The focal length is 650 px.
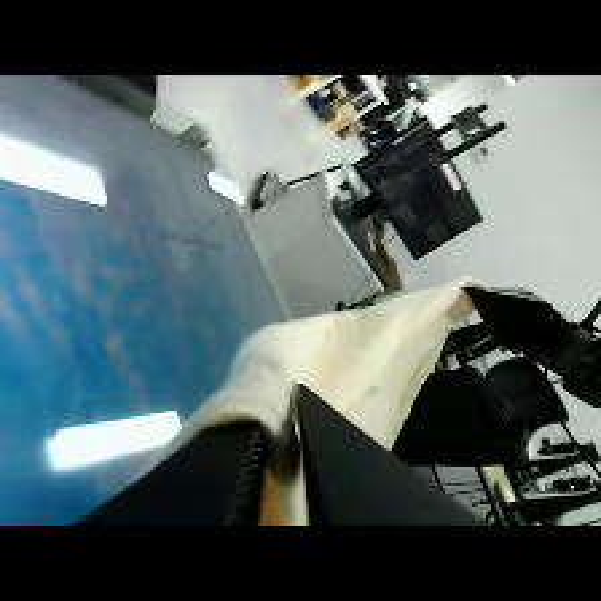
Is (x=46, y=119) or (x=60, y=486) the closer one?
(x=60, y=486)

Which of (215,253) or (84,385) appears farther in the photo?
(215,253)

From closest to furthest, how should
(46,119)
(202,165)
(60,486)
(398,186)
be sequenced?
(60,486), (46,119), (202,165), (398,186)

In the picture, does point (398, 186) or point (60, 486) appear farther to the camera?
point (398, 186)

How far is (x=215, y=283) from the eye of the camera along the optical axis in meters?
1.046

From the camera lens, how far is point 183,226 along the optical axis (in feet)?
3.376

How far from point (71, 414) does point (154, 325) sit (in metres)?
0.221

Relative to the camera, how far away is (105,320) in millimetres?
750

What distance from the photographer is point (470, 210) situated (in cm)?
340.7

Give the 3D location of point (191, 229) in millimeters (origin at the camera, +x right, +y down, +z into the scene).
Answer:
(-144, -133, 1051)

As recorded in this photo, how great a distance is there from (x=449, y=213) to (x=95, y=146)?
2784 mm

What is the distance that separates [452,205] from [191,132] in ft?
7.916

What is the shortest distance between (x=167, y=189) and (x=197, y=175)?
14.2 centimetres

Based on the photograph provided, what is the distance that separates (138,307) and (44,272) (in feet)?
0.504

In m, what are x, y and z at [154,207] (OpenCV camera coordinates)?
(-0.190, -0.155, 0.970)

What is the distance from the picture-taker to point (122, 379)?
73.1 cm

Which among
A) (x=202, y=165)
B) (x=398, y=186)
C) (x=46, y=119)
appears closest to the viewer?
(x=46, y=119)

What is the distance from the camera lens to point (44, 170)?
2.513 ft

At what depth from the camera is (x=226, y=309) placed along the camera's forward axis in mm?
1041

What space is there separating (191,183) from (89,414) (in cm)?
57.4

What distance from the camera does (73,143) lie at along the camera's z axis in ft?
2.772

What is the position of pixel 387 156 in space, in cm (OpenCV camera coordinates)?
(53.3, -76.4, 319.8)

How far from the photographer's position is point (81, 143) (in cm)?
86.5
